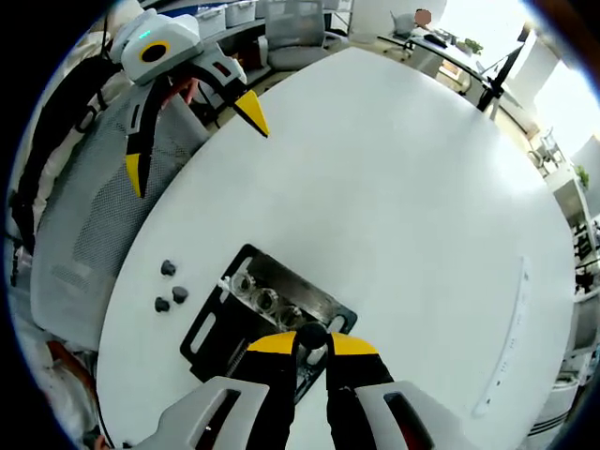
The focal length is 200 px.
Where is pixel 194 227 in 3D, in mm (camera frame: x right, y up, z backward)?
(-140, 13, -212)

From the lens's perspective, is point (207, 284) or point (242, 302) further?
point (207, 284)

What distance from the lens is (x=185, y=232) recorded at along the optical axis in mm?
210

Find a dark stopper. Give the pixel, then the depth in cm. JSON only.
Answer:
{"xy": [312, 336], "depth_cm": 11.5}

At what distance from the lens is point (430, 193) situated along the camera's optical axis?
0.23m

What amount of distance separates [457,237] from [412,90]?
1.214 ft

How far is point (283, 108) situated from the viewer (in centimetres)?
27.7

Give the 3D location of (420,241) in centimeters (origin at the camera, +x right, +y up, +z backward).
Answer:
(13.2, -0.4, -21.4)

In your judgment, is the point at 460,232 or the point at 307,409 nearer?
the point at 307,409

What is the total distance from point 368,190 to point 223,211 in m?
0.18

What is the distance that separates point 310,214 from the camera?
0.22m

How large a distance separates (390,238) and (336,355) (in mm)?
167

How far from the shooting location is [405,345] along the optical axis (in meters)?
0.18

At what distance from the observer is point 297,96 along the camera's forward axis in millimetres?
290

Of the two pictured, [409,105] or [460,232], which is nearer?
[460,232]

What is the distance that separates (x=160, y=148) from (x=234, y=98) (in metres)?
0.19

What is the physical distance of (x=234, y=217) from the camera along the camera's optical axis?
0.710 ft

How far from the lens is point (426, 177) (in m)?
0.24
